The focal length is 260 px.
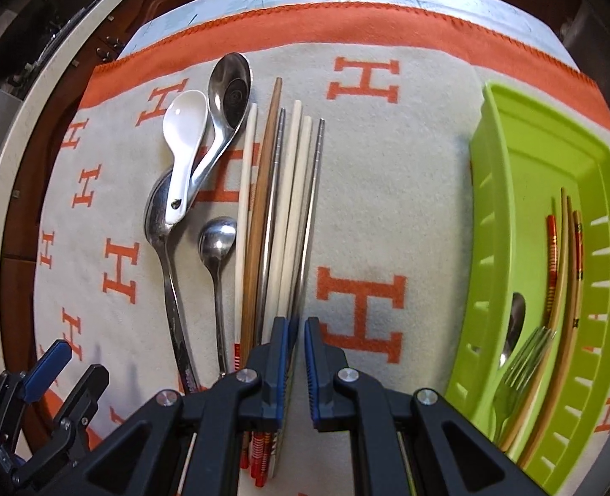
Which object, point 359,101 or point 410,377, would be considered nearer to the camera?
point 410,377

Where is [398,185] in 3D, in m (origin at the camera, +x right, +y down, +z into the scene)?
(0.050, -0.033, 0.129)

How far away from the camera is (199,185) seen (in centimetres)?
12.9

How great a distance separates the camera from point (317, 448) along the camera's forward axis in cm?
11.5

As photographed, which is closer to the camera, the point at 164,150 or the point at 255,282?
the point at 255,282

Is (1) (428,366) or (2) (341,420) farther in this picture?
(1) (428,366)

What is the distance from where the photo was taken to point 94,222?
173 millimetres

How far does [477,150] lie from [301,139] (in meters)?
0.102

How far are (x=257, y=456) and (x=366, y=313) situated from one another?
0.106 meters

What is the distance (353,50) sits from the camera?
14.8 cm

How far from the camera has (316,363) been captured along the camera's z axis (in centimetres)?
8.5

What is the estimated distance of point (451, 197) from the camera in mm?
122

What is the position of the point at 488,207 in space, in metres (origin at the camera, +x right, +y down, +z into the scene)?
(0.087, -0.020, 0.100)

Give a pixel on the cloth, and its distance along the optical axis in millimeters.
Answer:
(378, 220), 128 millimeters

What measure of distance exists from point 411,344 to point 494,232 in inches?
2.65

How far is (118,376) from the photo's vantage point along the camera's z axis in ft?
0.482

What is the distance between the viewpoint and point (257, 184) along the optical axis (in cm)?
14.0

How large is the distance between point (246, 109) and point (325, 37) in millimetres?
92

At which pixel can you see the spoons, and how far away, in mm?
[181, 163], 140 mm
